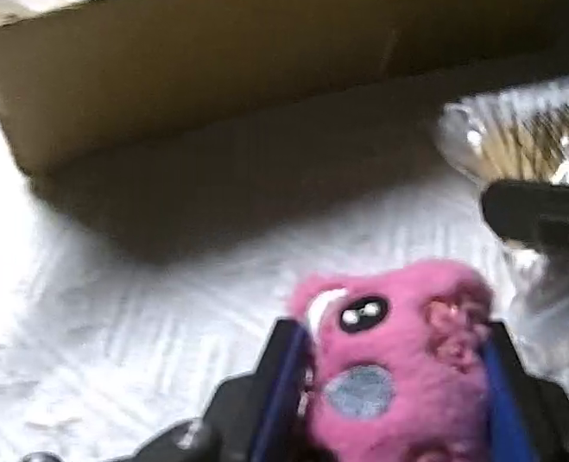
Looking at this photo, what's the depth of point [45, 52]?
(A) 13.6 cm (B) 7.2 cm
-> (A)
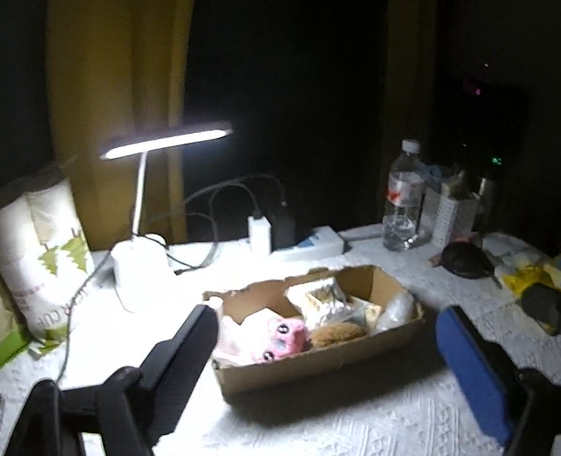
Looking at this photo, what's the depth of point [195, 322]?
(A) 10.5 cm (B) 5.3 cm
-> (A)
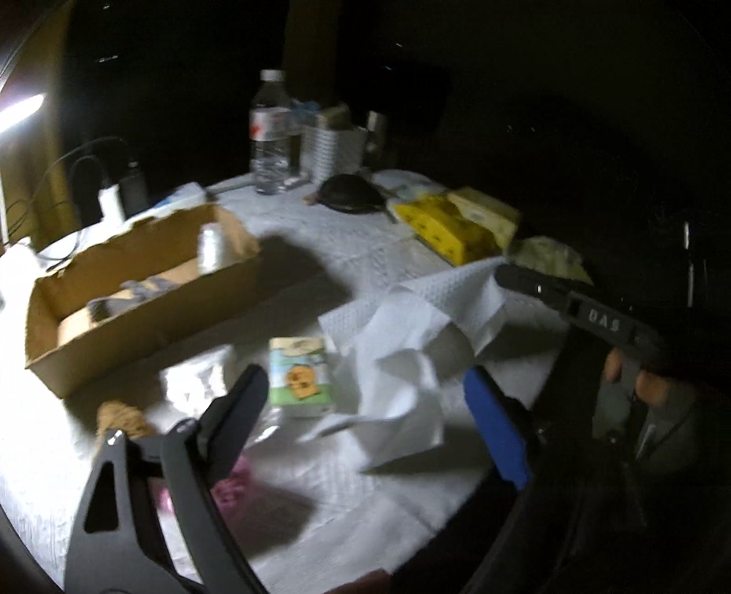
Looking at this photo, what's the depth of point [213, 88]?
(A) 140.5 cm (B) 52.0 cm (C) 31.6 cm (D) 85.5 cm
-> (B)
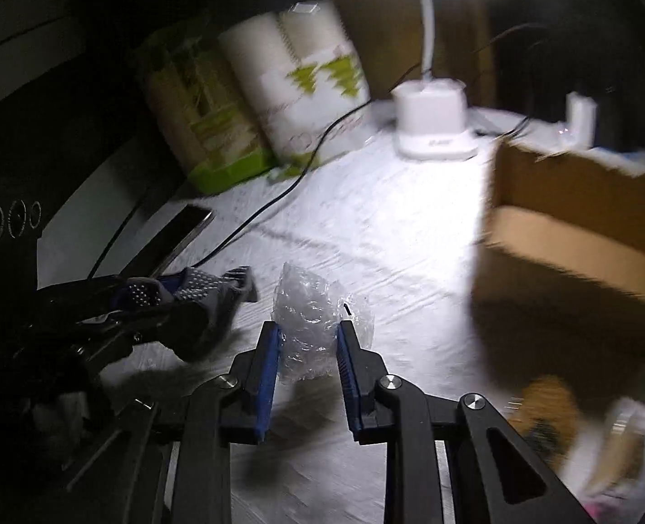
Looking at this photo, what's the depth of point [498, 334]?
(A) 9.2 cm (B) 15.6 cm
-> (B)
